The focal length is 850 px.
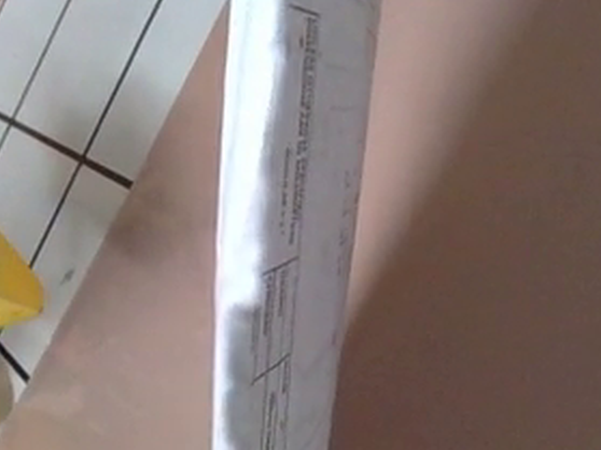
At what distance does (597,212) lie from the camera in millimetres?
217

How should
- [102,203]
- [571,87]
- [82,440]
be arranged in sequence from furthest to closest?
[102,203], [82,440], [571,87]

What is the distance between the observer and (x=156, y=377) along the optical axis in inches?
12.20

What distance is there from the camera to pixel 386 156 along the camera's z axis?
10.73 inches

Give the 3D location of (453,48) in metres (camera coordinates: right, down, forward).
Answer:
(0.045, -0.053, 0.271)

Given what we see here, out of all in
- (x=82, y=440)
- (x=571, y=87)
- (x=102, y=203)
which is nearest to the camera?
(x=571, y=87)

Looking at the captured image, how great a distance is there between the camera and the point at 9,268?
28.3 cm

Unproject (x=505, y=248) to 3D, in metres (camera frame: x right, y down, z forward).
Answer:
(0.053, 0.007, 0.231)

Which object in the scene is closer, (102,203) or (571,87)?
(571,87)

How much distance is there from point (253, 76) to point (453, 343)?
16.2 centimetres

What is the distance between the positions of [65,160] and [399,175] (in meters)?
0.213

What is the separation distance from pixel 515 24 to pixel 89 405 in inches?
8.19

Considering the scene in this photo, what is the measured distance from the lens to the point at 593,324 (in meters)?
0.207

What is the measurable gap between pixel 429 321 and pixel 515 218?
0.035 m

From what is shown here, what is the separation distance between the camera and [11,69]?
0.510 m

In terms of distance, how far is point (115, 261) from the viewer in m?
0.356

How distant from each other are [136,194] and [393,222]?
0.469 feet

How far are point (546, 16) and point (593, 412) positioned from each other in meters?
0.114

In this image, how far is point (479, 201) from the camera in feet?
0.797

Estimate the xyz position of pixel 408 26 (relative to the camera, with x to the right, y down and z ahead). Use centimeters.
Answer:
(3.4, -6.3, 28.7)

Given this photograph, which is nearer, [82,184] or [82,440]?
[82,440]

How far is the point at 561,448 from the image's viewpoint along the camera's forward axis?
0.655ft
